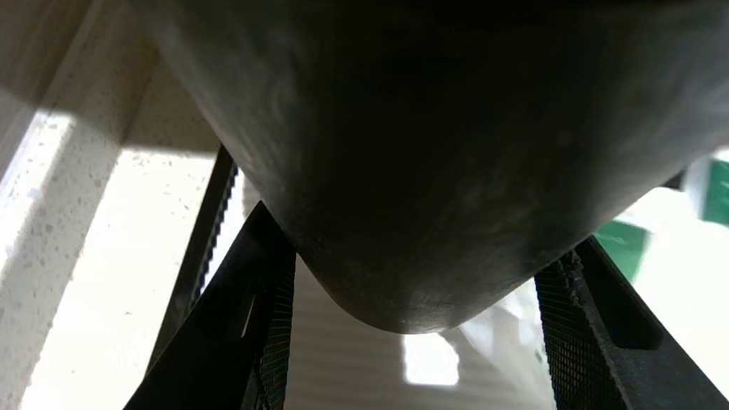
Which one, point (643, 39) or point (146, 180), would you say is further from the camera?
point (146, 180)

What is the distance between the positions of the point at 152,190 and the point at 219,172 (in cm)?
9.1

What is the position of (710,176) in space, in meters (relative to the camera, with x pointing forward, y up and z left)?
(0.167, 0.011, -0.130)

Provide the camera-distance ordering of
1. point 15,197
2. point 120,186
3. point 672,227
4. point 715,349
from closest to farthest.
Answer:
point 715,349 < point 672,227 < point 15,197 < point 120,186

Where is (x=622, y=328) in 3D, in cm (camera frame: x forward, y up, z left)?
(8.3, -2.3, -4.8)

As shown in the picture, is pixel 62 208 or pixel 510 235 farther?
pixel 62 208

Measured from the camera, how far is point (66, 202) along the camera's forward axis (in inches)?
8.88

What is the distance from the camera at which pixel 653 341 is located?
0.262 ft

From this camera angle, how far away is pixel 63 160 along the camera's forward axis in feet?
0.729

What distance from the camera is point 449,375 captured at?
0.622 ft

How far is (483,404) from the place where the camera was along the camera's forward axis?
18.4 cm

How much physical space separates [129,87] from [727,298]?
302 mm

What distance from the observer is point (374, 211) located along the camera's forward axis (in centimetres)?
6.1

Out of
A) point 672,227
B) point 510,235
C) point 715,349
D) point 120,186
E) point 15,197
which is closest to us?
point 510,235

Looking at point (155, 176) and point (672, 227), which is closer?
point (672, 227)

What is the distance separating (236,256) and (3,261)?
0.156 m

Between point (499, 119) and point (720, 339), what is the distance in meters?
0.153

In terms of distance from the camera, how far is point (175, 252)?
0.776ft

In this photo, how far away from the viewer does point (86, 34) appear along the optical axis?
0.246 meters

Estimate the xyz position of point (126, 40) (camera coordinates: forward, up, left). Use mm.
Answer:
(264, 93, 135)

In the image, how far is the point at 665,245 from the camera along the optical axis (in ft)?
0.520

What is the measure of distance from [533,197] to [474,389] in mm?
157
